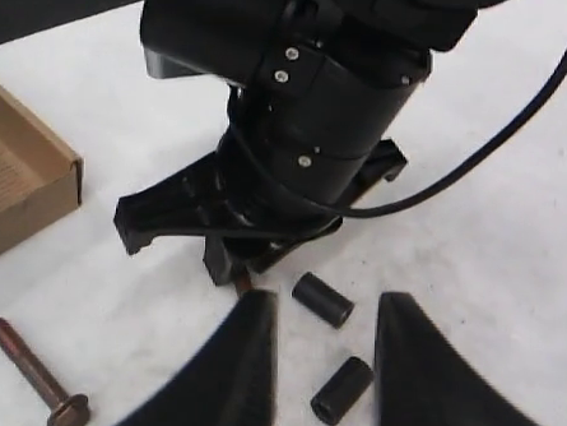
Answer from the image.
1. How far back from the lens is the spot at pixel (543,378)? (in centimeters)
36.7 cm
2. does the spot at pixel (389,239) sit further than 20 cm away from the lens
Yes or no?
yes
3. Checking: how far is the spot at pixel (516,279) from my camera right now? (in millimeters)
410 mm
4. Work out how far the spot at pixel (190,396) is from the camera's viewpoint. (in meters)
0.082 m
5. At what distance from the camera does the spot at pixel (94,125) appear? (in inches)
17.3 in
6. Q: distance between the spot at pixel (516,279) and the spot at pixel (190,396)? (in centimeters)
36.7 cm
